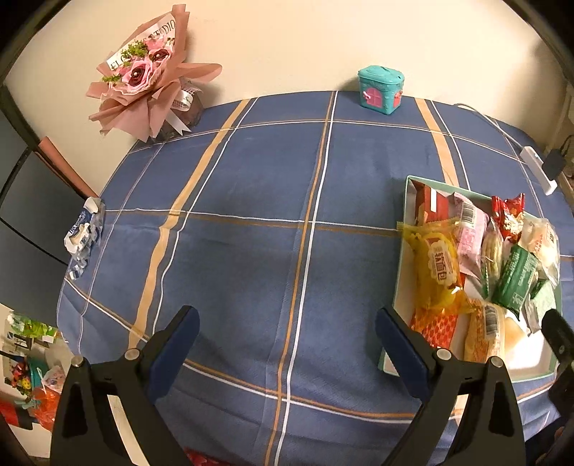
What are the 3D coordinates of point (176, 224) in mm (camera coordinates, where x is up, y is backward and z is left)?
(35, -323, 177)

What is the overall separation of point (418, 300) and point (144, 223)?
43.4 centimetres

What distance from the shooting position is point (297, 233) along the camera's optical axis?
0.885 feet

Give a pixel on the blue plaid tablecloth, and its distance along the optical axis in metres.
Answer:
(251, 201), 0.309 metres

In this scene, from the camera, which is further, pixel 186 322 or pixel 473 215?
pixel 473 215

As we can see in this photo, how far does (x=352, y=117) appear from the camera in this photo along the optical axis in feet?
1.166

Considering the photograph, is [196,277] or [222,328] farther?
[196,277]

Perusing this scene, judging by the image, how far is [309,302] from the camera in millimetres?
229

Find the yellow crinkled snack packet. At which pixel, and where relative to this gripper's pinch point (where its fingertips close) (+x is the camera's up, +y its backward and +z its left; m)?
(436, 272), offset (0.012, -0.025, -0.128)

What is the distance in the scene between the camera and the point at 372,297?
21.6 cm

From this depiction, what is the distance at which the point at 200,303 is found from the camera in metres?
0.253

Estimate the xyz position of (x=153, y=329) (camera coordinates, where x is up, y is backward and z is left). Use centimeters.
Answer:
(-11.5, -25.0, 18.3)

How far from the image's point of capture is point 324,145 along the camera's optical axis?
329 mm

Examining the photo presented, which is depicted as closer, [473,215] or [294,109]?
[473,215]

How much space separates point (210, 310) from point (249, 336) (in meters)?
0.060

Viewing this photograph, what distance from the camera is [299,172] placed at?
1.033 feet

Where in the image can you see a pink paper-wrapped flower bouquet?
[147, 79]

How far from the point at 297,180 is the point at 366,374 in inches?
10.32

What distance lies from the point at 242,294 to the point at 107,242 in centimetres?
36.1

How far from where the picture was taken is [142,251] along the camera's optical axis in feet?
1.040
